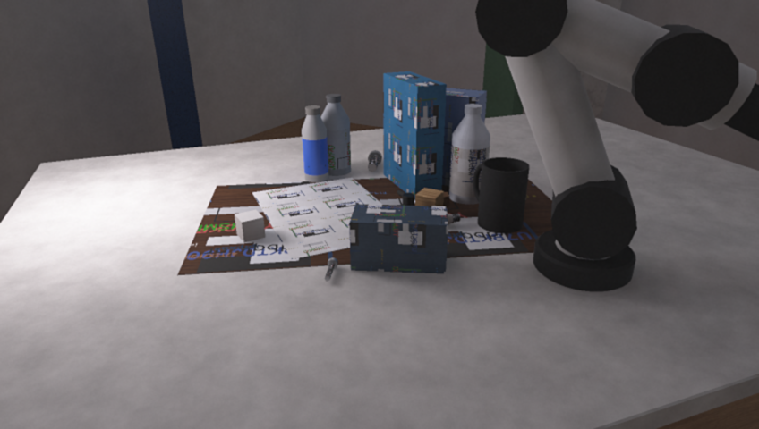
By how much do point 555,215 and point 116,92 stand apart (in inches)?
122.89

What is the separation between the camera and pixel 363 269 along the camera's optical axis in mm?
766

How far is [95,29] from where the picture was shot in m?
2.96

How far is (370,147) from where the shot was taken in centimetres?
132.9

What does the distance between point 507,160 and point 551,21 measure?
0.32 meters

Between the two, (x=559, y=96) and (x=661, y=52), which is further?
(x=559, y=96)

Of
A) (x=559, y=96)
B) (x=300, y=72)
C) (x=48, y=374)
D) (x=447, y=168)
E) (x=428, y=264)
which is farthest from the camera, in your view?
(x=300, y=72)

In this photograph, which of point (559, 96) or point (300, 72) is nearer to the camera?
point (559, 96)

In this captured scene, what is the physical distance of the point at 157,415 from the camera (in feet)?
1.70

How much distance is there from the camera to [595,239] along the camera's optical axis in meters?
0.69

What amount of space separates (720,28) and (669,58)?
3.11 metres

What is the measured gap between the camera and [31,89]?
8.984 feet

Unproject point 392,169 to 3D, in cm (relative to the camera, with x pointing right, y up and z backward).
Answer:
(2.7, 9.2, -108.7)

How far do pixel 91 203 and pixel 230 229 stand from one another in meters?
0.32

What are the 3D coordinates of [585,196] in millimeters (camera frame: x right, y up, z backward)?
(261, 23, -673)

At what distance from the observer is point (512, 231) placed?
878 mm

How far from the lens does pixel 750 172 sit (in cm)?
114.6
